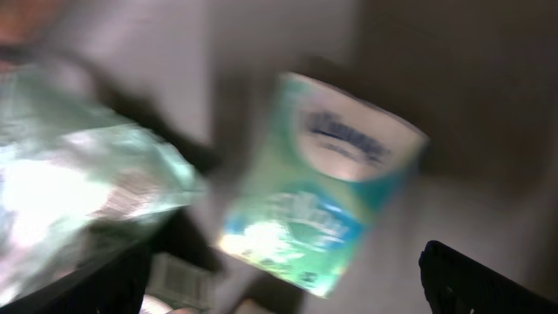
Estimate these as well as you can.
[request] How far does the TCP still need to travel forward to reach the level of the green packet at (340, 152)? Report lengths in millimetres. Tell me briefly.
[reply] The gripper's remaining advance to be level with the green packet at (340, 152) is 18 mm.
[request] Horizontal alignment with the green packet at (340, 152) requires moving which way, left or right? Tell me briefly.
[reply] The lateral correction needed for the green packet at (340, 152) is to the right.
